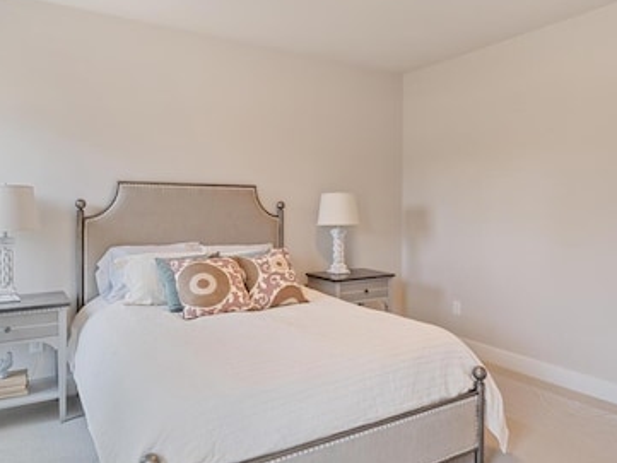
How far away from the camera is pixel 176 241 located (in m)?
3.76

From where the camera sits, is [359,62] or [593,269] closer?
[593,269]

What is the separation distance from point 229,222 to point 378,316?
166cm

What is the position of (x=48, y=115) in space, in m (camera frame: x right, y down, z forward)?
(-1.75, -0.79, 3.35)

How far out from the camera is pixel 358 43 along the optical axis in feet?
13.4

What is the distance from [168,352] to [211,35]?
106 inches

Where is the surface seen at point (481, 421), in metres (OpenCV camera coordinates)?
(0.85, 0.93, 2.47)

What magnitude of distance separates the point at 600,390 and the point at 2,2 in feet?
15.6

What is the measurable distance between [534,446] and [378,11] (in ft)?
9.53

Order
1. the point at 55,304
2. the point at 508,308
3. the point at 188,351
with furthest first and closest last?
the point at 508,308, the point at 55,304, the point at 188,351

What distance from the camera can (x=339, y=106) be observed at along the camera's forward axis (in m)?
4.67

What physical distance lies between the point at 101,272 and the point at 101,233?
286 mm

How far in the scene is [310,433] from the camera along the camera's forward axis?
6.31ft

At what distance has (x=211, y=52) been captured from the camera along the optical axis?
12.9ft

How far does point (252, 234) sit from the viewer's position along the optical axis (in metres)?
4.11

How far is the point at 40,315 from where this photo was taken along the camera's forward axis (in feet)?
9.80

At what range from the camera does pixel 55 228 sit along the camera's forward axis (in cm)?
341

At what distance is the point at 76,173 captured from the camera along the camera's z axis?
11.4 feet

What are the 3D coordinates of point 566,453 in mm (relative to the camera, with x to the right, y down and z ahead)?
(1389, 1187, 2691)

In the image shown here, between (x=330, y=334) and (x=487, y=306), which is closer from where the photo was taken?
(x=330, y=334)

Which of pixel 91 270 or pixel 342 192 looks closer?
pixel 91 270

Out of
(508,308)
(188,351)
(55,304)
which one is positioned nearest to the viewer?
(188,351)

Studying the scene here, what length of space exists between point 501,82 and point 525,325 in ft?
6.54
